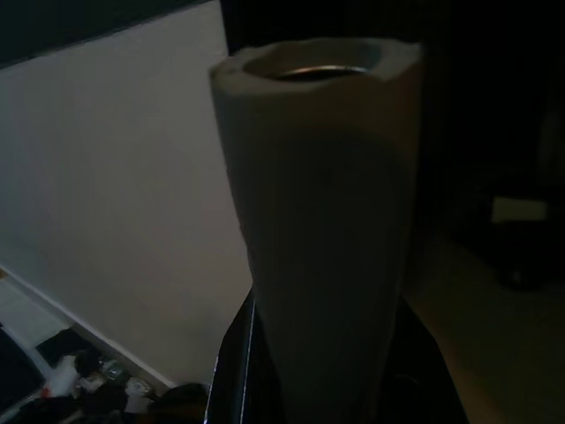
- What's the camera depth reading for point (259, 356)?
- 6.8 cm.
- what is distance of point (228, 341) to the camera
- 7.3 cm.
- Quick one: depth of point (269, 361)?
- 6.8 cm.
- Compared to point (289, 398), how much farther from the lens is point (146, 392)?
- 109.0 cm.
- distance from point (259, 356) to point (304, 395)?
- 1.1 cm.
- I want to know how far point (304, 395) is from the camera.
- 6.6 cm.
